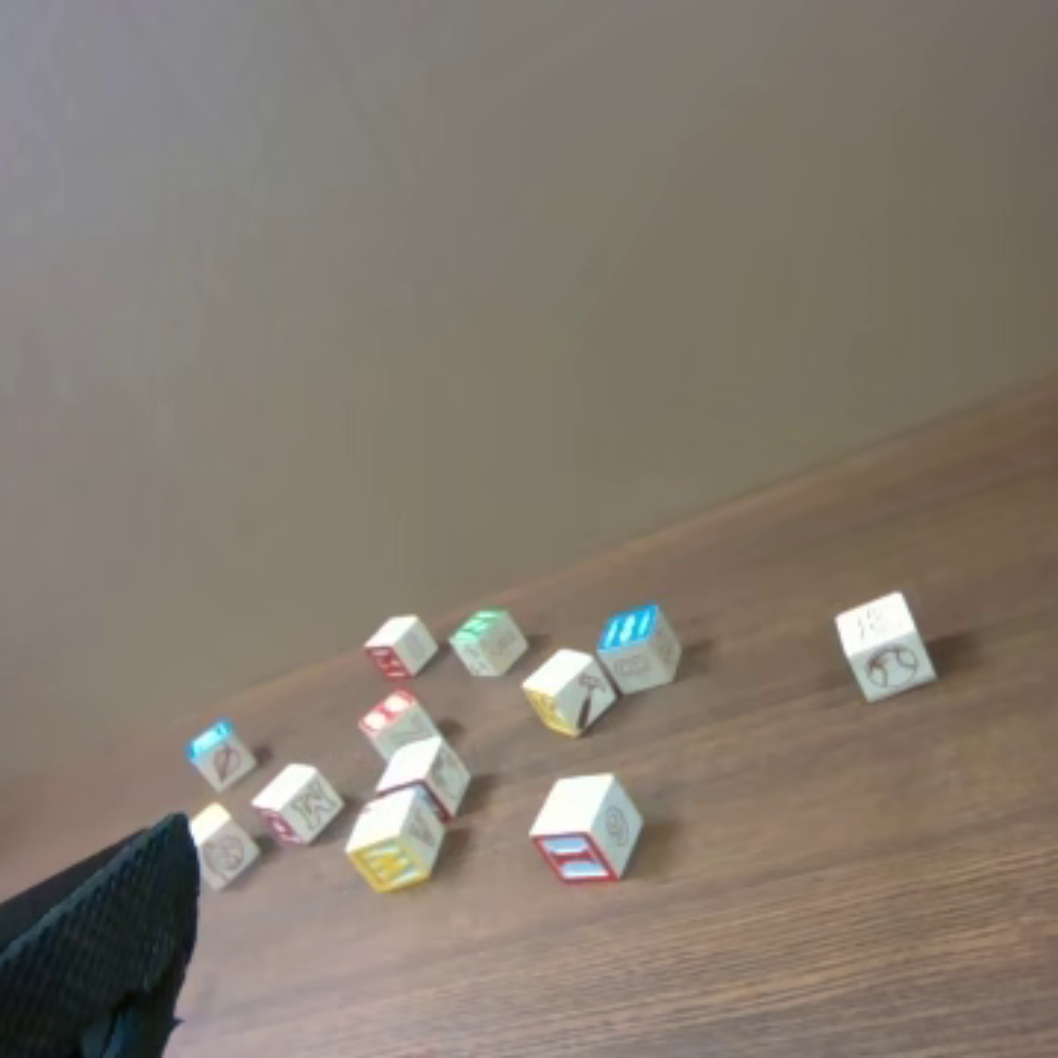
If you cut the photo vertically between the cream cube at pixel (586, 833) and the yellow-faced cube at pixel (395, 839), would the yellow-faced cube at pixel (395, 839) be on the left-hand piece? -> Yes.
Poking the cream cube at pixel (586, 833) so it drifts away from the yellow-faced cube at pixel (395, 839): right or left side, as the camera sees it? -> Left.
